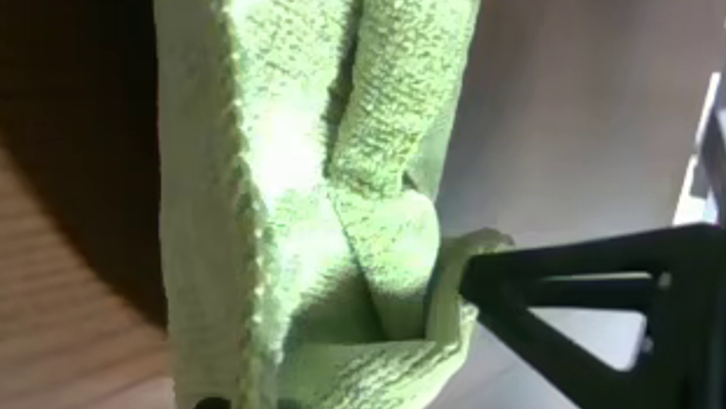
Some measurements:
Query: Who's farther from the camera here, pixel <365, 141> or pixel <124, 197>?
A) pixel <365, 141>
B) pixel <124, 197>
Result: A)
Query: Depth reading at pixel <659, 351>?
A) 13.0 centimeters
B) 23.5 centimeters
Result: B)
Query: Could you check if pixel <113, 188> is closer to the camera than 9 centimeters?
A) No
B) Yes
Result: A)
